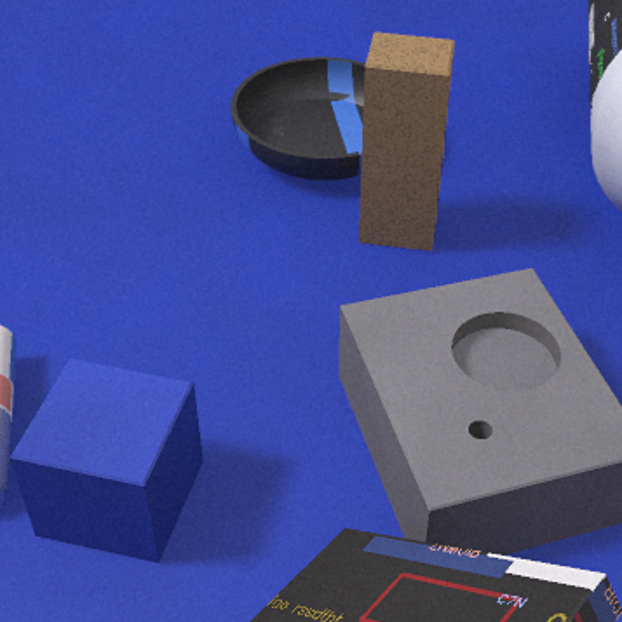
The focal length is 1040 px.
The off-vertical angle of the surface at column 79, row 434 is 90 deg.
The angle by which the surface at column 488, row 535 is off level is 90 deg.
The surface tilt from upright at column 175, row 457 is 0 deg.
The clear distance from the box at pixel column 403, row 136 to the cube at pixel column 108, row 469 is 92 millimetres.
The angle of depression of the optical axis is 44 deg.
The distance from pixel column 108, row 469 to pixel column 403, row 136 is 125 millimetres.
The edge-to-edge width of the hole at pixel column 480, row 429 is 5 millimetres.
